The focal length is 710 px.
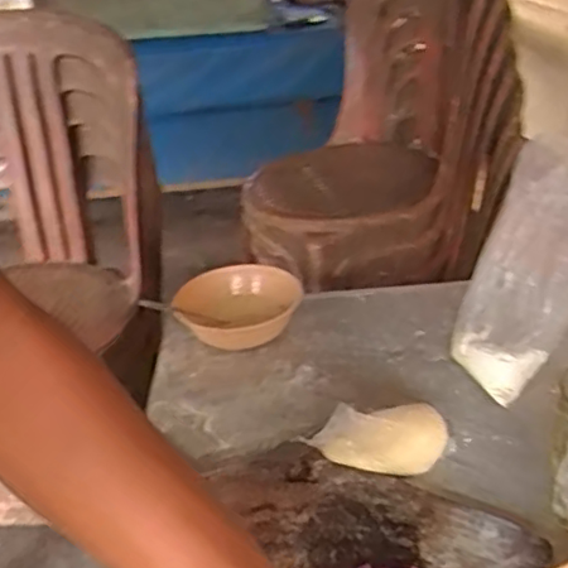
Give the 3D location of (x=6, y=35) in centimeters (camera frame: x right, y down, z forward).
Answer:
(-45.0, -40.4, 117.4)

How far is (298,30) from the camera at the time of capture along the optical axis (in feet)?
8.698

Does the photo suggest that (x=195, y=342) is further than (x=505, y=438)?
Yes

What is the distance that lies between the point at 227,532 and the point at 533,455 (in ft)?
1.249

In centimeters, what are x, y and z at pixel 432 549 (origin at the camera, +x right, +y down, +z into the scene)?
(11.3, 20.3, 54.1)

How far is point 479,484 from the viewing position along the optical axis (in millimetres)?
607

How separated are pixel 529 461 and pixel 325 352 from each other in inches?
10.34

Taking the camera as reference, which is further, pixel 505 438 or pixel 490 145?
pixel 490 145

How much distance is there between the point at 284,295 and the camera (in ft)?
2.790

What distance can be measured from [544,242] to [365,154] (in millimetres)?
815

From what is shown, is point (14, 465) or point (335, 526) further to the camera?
point (335, 526)

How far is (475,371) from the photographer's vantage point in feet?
2.341

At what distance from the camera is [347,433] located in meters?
0.609

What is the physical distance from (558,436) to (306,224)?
69.1cm

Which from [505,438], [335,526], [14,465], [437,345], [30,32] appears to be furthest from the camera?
[30,32]

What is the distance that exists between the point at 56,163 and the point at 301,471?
85.1cm

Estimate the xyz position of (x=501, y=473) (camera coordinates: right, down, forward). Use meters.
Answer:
(0.190, 0.165, 0.613)

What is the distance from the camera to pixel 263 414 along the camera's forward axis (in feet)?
2.373

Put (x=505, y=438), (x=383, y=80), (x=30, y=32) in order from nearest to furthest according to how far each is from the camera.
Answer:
(x=505, y=438) → (x=30, y=32) → (x=383, y=80)

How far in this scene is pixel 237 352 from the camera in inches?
31.79

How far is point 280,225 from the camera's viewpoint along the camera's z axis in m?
1.177

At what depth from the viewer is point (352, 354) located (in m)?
0.795

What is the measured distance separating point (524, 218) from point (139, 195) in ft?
2.280
